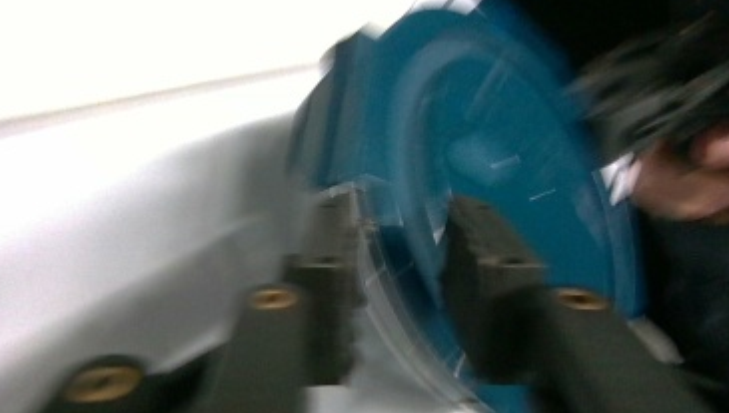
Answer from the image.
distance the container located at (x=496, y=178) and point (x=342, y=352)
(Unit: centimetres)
14.6 cm

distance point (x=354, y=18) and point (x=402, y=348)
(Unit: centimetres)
24.9 cm

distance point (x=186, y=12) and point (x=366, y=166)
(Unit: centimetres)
15.2 cm

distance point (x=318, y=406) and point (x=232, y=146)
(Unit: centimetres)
11.5 cm

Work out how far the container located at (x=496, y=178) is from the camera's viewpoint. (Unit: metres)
0.202 m

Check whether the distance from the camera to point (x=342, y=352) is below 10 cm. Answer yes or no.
yes

